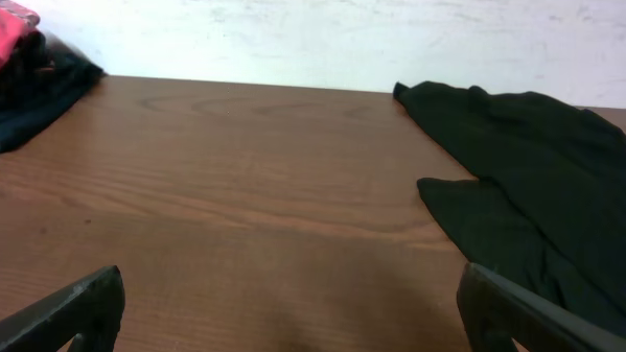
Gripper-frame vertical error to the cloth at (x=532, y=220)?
10.4 cm down
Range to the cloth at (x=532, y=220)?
31.4 cm
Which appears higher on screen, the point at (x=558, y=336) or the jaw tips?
the jaw tips
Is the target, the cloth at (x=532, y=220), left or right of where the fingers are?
right
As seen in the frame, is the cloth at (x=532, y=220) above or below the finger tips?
above
